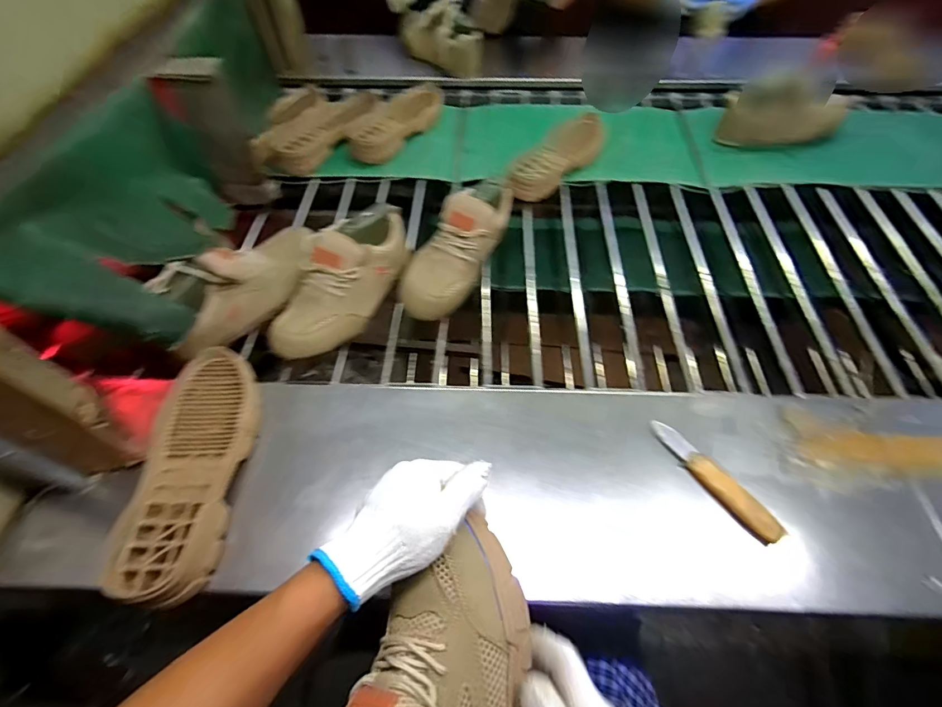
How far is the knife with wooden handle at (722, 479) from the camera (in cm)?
48.1
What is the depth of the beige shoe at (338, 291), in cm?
62.4
